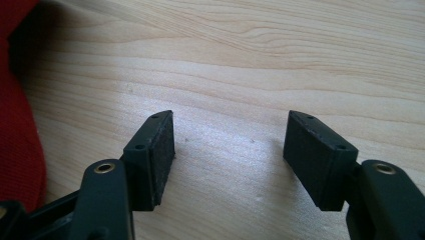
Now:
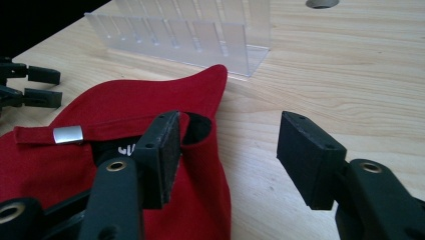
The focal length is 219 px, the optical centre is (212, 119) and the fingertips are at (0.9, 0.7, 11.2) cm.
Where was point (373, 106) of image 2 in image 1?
[289, 32]
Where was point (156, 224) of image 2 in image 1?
out of view
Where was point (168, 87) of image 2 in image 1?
out of view
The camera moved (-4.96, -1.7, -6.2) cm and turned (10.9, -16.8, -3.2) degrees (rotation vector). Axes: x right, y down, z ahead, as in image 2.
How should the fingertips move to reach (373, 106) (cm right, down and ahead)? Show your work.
Match in image 1: (289, 32)
Lens distortion: small
With the camera's turn undone = (289, 32) rotated by (-10.9, 16.8, 3.2) degrees = (369, 74)
Disparity in y = 74 − 106 = -32 px
Pixels from centre = 74 − 119 = -45 px
Depth = (focal length × move down − pixels from centre × move ahead) ÷ disparity = (219 × (-1.7) − (-45) × (-6.2)) ÷ (-32) = (-372.3 − 279) ÷ (-32) = -651.3 ÷ (-32) = 20.4 cm
Right of the camera ≈ 15.2 cm
Down from the camera ≈ -1.3 cm
Offset = (right, down, depth) − fingertips = (15.2, -1.3, 20.4) − (0.9, 0.7, 11.2) = (14.3, -2.0, 9.2) cm
If I closed now, would that point be between the fingertips? no
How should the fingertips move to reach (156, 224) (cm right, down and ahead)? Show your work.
Match in image 1: out of view, so can't triangulate
Estimated depth ≈ 14.8 cm
Right of the camera = (x − centre x) × depth ÷ focal length = (156 − 212) × 14.8 ÷ 219 = -3.8 cm
Down from the camera = (y − centre y) × depth ÷ focal length = (224 − 119) × 14.8 ÷ 219 = 7.1 cm
Offset = (right, down, depth) − fingertips = (-3.8, 7.1, 14.8) − (0.9, 0.7, 11.2) = (-4.7, 6.4, 3.6) cm
If I closed now, would that point be between the fingertips? no
